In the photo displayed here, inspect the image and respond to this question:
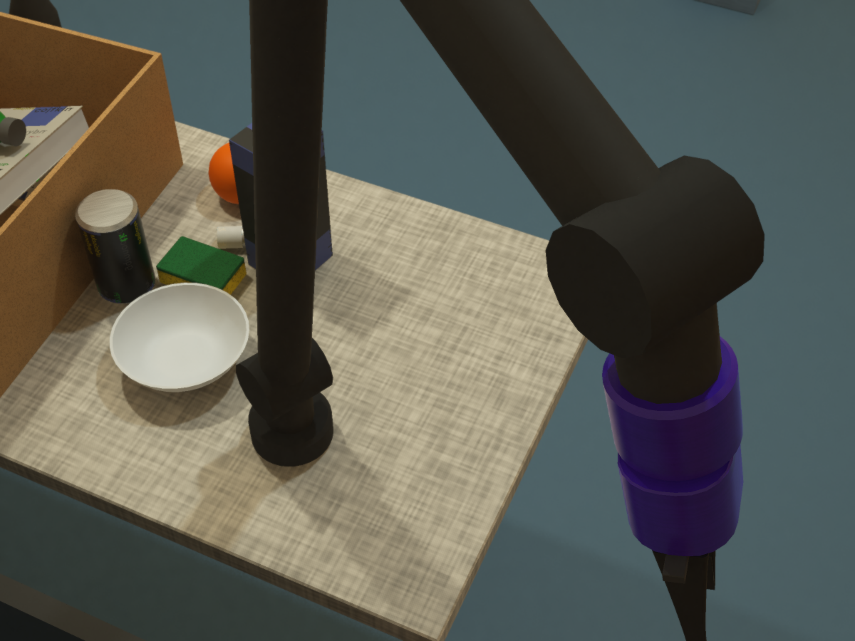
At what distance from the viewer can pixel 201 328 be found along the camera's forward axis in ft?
4.268

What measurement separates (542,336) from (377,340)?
0.598 feet

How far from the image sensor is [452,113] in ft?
8.808

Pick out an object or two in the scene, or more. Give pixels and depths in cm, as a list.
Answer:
- can (115, 245): 125.7 cm
- bowl (179, 337): 129.5 cm

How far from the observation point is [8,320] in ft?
3.998

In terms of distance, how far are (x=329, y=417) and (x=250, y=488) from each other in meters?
0.105

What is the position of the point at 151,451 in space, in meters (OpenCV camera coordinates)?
(-0.282, 0.133, 1.201)

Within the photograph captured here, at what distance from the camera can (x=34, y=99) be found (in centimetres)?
149.2

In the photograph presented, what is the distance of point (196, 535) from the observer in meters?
1.138

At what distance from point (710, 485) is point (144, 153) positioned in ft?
3.214

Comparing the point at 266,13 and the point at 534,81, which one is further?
the point at 266,13

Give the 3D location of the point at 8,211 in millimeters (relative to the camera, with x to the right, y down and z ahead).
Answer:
(-507, -131, 1423)

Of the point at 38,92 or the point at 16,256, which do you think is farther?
the point at 38,92

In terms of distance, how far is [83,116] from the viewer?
137.1 centimetres

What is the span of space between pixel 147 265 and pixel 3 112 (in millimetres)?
281

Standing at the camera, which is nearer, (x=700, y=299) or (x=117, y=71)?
(x=700, y=299)

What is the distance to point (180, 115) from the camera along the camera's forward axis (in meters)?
2.673

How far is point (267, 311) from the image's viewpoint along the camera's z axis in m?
1.011
